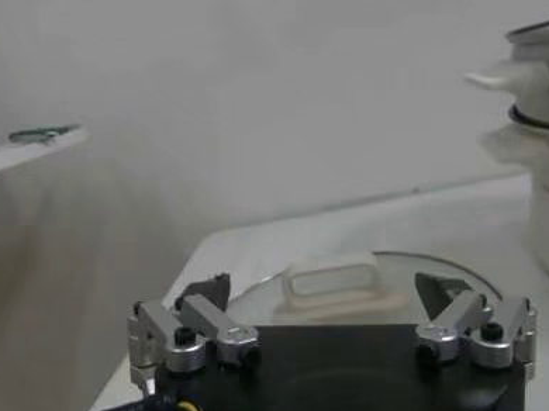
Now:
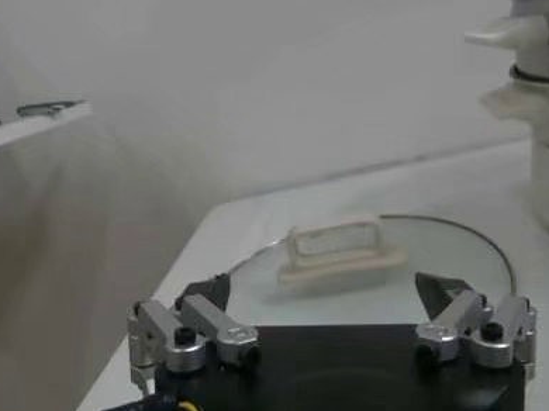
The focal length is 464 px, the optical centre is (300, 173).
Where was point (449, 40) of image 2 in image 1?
[447, 74]
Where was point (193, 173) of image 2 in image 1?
[187, 201]
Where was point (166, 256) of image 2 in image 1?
[157, 284]
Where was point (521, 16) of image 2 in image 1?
[522, 61]
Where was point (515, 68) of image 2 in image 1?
[515, 109]
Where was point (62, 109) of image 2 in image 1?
[56, 135]
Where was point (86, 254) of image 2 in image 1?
[74, 280]
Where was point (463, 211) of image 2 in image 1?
[461, 250]
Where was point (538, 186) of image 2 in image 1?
[537, 229]
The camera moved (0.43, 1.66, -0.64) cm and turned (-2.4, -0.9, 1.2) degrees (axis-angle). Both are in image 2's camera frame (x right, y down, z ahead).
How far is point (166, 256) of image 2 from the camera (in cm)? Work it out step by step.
Match in image 1: (157, 284)
Lens distortion: small
With the camera's turn undone = (157, 284) rotated by (2.4, 0.9, -1.2) degrees = (168, 266)
Disparity in y = 266 − 256 = 10 px
Pixels from centre = 266 − 173 = 93 px
Depth = (focal length × move down − pixels from centre × move ahead) ÷ disparity = (464 × 1.66 − 93 × (-0.64)) ÷ 10 = (770.24 − (-59.52)) ÷ 10 = 829.76 ÷ 10 = 83.0 cm
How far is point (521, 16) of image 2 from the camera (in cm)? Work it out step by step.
Match in image 1: (522, 61)
Lens distortion: small
With the camera's turn undone = (522, 61) rotated by (2.4, 0.9, -1.2) degrees = (531, 34)
Disparity in y = 34 − 16 = 18 px
Pixels from centre = 34 − 173 = -139 px
Depth = (focal length × move down − pixels from centre × move ahead) ÷ disparity = (464 × 1.66 − (-139) × (-0.64)) ÷ 18 = (770.24 − 88.96) ÷ 18 = 681.28 ÷ 18 = 37.8 cm
